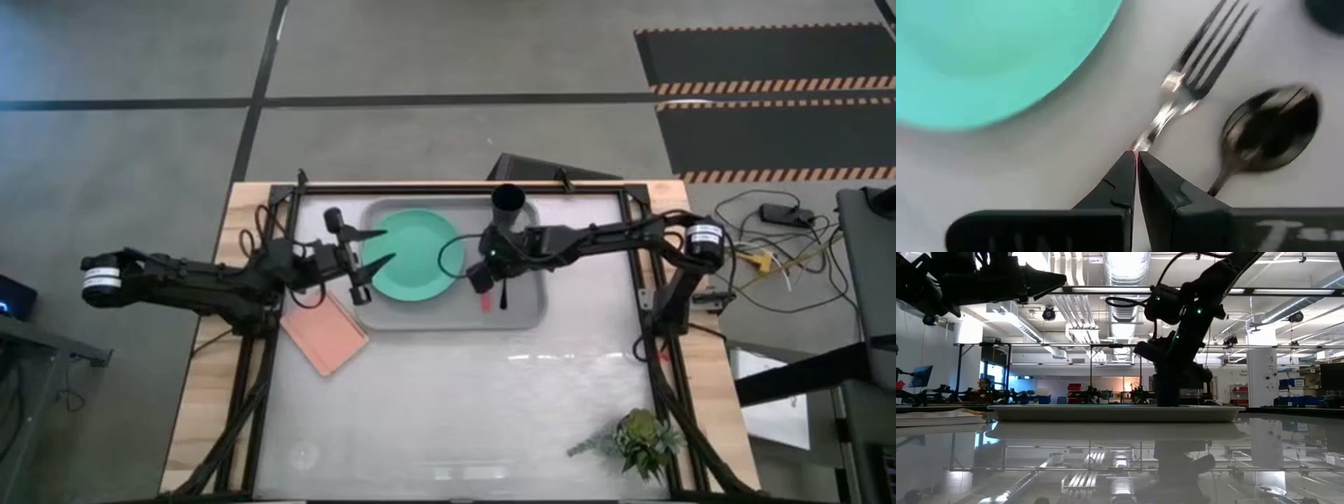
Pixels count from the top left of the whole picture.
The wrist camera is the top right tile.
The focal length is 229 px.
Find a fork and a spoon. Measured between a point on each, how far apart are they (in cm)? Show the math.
Fork: at (1181, 100), depth ≈ 13.0 cm
Spoon: at (1266, 132), depth ≈ 11.2 cm
Difference in the image plane ≈ 4.1 cm
Depth difference = 13.0 − 11.2 = 1.8 cm
Total distance = √(difference in the image plane² + depth difference²) = √(4.1² + 1.8²) = 4.5 cm
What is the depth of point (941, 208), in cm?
16.2
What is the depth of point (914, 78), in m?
0.177
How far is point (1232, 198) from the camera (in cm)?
11.8
